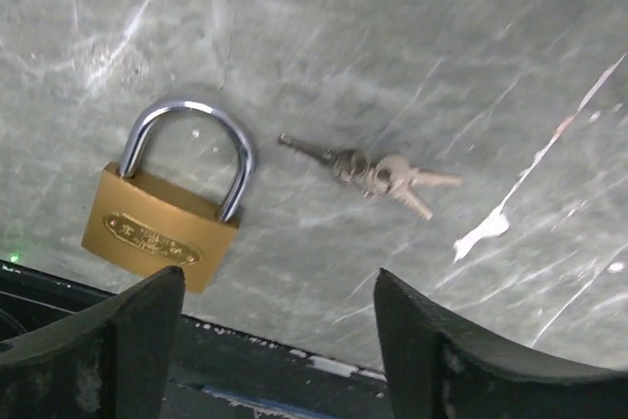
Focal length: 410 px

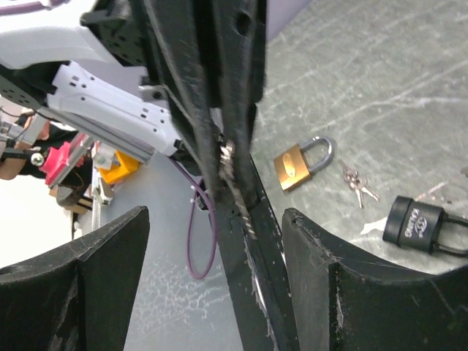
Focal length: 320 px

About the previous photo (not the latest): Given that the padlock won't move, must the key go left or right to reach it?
left

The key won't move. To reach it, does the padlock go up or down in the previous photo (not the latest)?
up

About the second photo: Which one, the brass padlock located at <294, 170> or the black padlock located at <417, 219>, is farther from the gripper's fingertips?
brass padlock

